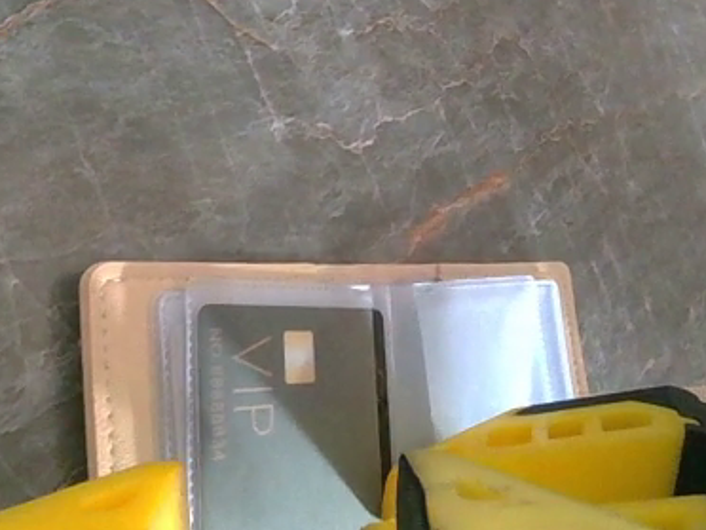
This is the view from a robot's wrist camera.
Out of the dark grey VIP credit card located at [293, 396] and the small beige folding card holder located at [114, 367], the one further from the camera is the dark grey VIP credit card.
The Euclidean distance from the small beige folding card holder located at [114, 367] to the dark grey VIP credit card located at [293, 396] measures 4cm.
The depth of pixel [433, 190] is 21cm.
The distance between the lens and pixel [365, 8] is 20cm.
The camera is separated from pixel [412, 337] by 19cm.
